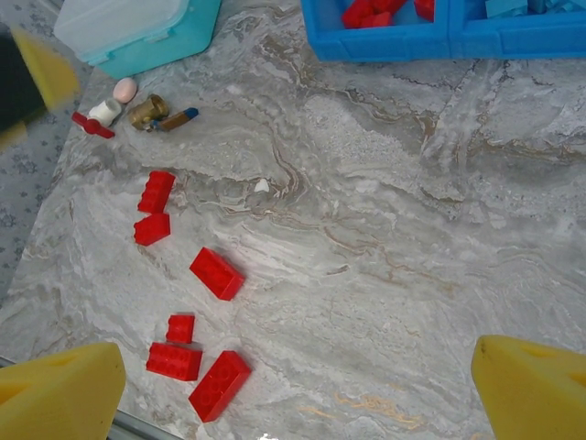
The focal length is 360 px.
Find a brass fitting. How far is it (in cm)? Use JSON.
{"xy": [153, 109], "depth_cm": 56.1}
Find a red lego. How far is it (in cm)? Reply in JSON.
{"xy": [226, 376], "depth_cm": 35.4}
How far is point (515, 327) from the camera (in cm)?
27.2
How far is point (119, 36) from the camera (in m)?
0.58
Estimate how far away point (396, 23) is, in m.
0.42
